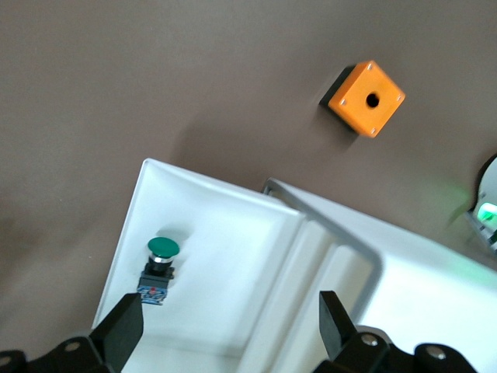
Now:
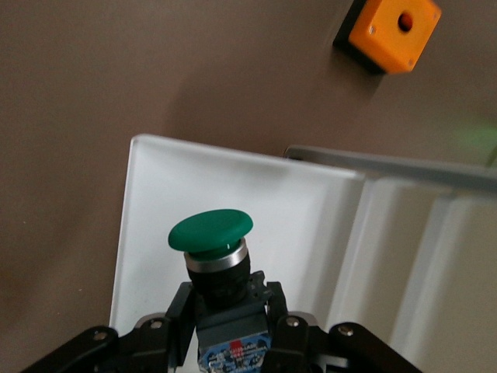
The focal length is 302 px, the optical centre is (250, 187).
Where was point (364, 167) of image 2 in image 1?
[305, 210]
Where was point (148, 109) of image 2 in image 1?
[164, 134]
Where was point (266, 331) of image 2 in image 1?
moved
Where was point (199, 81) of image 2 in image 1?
[206, 119]
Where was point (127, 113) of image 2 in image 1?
[148, 134]
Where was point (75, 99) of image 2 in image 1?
[113, 119]
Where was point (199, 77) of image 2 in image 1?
[206, 115]
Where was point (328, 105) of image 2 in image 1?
[308, 150]
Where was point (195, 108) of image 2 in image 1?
[199, 138]
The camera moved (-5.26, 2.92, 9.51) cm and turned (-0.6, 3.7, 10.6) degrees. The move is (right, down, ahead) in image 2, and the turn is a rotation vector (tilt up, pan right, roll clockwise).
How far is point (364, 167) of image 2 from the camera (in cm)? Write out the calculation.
Match in image 1: (305, 210)
Lens distortion: small
Corrected for the turn = (305, 210) rotated by (0.6, -3.7, -10.6) degrees = (288, 198)
Disparity in x = 288 - 364 = -76 px
Pixels from centre = 288 - 250 = 38 px
Depth = (focal length × move right - pixels from centre × move ahead) / disparity = (302 × (-5.26) - 38 × 9.51) / (-76) = (-1588.52 - 361.38) / (-76) = -1949.9 / (-76) = 25.7 cm
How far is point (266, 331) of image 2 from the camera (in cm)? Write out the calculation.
Match in image 1: it moved, so can't triangulate
Depth by eye ≈ 13.3 cm
